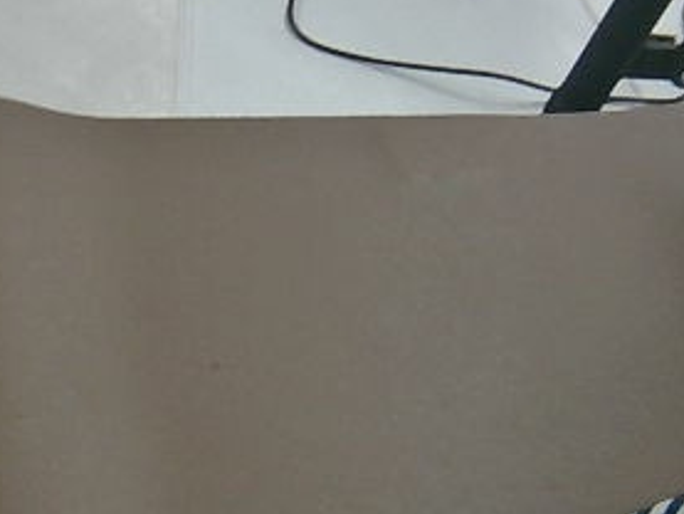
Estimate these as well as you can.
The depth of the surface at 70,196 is 41 cm.
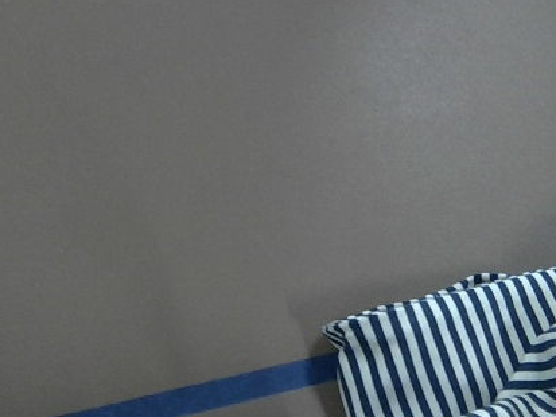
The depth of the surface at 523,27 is 28 cm.
